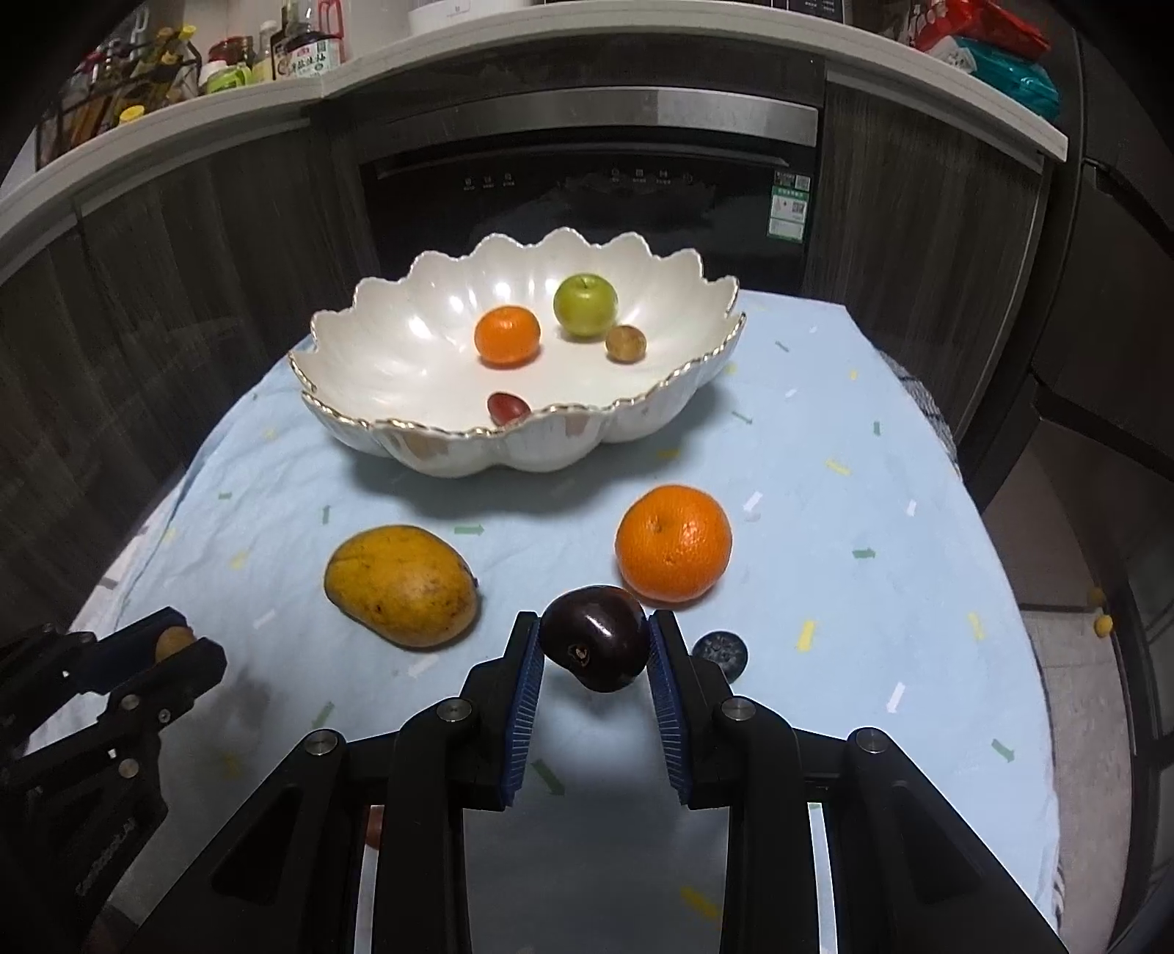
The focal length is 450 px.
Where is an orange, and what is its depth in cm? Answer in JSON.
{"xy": [672, 543], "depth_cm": 16.3}
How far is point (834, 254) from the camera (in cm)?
42.3
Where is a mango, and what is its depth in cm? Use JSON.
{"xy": [402, 585], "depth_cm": 15.5}
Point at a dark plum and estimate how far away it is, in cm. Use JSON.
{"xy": [596, 637], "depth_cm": 10.6}
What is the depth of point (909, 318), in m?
0.444
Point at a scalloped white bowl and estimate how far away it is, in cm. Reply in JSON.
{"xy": [382, 352], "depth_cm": 29.9}
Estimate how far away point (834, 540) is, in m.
0.197
